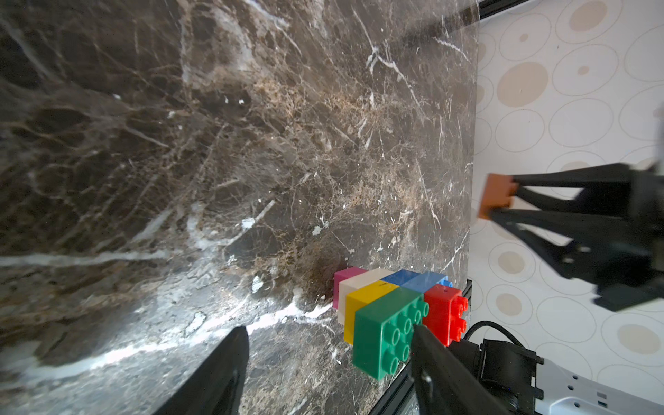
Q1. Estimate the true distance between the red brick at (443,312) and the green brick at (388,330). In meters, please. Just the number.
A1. 0.061

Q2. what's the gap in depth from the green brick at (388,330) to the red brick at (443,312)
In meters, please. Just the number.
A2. 0.035

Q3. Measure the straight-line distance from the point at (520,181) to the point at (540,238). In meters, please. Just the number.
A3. 0.051

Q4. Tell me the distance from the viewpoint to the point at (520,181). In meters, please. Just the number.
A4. 0.217

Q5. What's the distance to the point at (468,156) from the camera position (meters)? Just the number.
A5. 0.596

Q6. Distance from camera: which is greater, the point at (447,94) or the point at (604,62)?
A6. point at (604,62)

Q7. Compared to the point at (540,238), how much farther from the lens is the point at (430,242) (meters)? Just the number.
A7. 0.199

